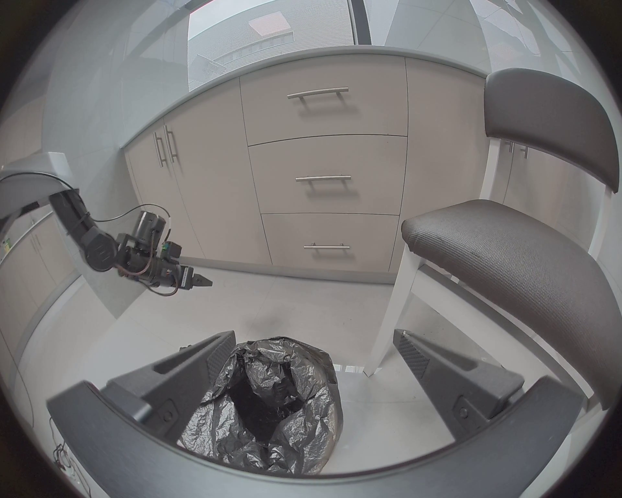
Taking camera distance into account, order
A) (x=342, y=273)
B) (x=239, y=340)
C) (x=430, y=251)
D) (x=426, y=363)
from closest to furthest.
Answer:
(x=426, y=363), (x=430, y=251), (x=239, y=340), (x=342, y=273)

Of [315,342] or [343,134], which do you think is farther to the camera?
[315,342]

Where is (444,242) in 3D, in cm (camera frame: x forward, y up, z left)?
(13.0, 0.7, -12.4)

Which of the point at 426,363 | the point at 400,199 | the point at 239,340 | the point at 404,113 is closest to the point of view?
the point at 426,363

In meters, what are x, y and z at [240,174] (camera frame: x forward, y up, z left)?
(0.491, 0.240, 0.231)

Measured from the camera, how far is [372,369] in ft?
1.170

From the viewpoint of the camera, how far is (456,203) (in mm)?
399

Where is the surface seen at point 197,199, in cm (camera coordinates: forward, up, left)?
(57.3, 19.5, 45.5)

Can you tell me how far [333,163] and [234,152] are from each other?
31.1 cm

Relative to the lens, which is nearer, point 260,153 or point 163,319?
point 260,153

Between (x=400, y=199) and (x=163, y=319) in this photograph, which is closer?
(x=400, y=199)

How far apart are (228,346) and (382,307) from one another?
619 mm

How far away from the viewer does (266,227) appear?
584mm

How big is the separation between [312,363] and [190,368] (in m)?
0.221

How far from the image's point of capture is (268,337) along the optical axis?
519 millimetres

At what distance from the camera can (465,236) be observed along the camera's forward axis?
12.2 cm

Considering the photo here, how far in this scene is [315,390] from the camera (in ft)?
0.624

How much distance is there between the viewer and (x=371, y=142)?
14.68 inches

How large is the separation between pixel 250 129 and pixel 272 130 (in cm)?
6.9

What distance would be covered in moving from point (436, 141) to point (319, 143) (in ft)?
1.035

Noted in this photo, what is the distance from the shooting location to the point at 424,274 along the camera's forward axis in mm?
177

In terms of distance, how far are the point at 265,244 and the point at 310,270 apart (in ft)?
0.743

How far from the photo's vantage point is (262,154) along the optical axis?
17.50 inches
